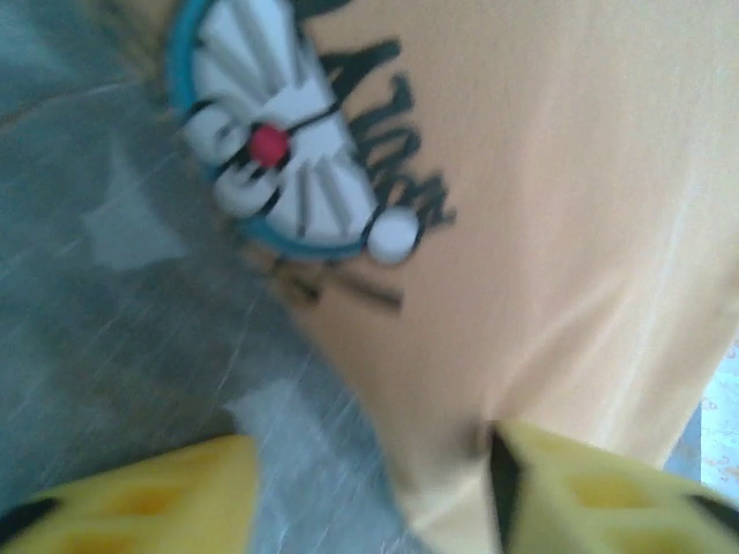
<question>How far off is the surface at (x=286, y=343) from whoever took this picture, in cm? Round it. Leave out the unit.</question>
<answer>10</answer>
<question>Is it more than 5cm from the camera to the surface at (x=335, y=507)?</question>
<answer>yes</answer>
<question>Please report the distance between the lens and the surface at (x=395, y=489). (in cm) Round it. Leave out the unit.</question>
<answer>13</answer>
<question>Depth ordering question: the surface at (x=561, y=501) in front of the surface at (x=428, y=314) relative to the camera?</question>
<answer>yes</answer>
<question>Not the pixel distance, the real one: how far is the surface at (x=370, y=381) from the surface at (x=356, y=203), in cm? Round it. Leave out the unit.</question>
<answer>4</answer>
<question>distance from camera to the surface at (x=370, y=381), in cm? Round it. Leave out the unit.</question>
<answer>11</answer>
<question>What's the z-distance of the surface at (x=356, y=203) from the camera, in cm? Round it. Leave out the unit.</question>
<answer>10</answer>
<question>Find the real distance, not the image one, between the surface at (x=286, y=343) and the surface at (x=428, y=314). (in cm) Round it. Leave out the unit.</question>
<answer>3</answer>
